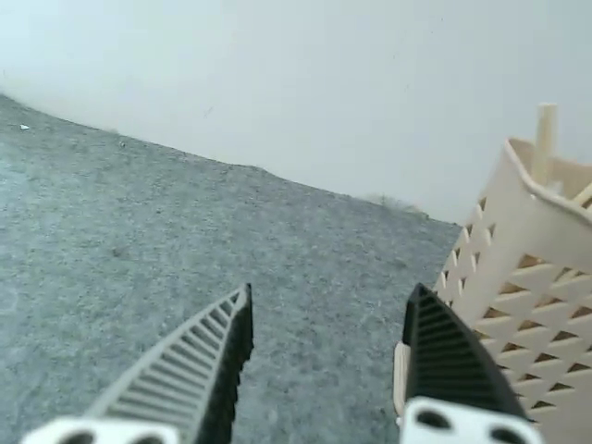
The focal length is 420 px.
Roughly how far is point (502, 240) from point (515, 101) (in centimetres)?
28.6

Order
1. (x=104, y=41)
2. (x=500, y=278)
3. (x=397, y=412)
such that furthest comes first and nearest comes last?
(x=104, y=41) → (x=397, y=412) → (x=500, y=278)

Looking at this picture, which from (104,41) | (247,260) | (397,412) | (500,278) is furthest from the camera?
(104,41)

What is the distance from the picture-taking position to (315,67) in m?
0.433

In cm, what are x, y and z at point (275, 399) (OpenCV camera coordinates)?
(-1.1, 9.5, 22.8)

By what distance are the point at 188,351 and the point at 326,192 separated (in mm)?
373

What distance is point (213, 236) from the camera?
0.351 m

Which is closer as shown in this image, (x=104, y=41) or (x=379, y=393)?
(x=379, y=393)

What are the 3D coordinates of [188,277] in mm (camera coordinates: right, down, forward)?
(-78, 38, 305)

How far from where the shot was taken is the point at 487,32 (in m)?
0.380

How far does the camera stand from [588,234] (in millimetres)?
154

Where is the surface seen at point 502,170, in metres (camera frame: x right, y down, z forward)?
(0.098, -0.026, 0.198)

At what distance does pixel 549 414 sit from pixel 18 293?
1.040ft

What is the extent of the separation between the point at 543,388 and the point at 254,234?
0.236m

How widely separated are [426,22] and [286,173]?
212mm

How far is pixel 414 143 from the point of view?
44.5 cm

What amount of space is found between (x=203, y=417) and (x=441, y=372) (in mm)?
49

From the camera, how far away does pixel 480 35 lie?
15.05 inches

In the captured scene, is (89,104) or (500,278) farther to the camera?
(89,104)

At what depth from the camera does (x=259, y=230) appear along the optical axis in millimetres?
371

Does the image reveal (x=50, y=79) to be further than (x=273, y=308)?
Yes

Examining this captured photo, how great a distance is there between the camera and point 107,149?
0.442m

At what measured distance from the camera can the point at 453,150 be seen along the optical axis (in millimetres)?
438
